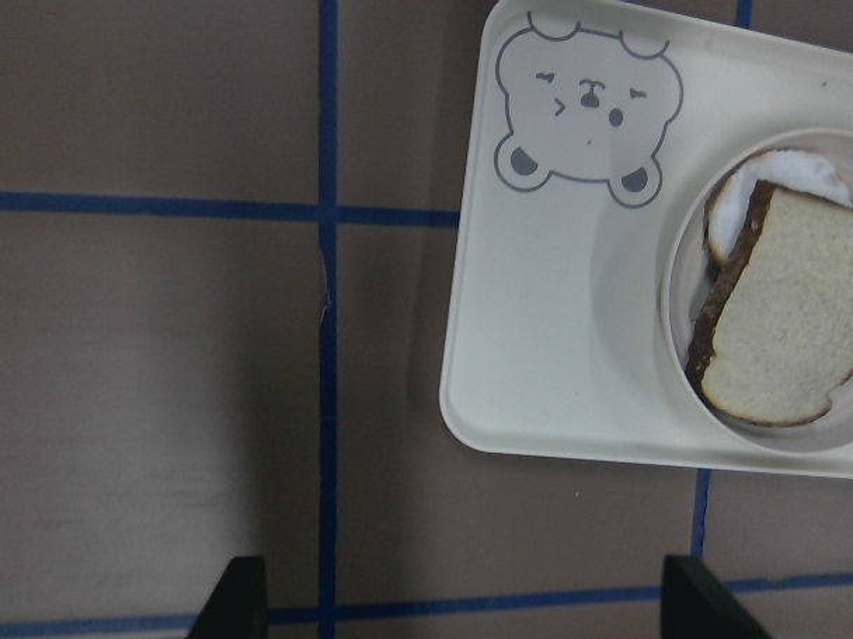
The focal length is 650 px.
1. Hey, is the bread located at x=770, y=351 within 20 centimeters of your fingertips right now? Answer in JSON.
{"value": false}
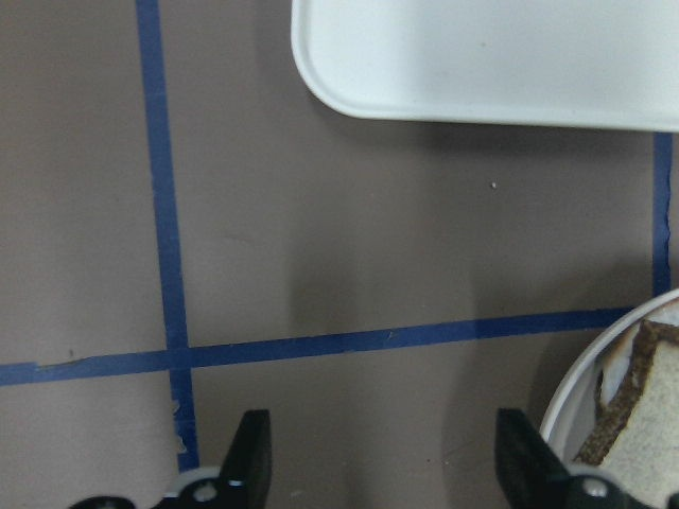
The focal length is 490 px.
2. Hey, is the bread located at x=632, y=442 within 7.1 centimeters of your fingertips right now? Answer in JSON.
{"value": false}
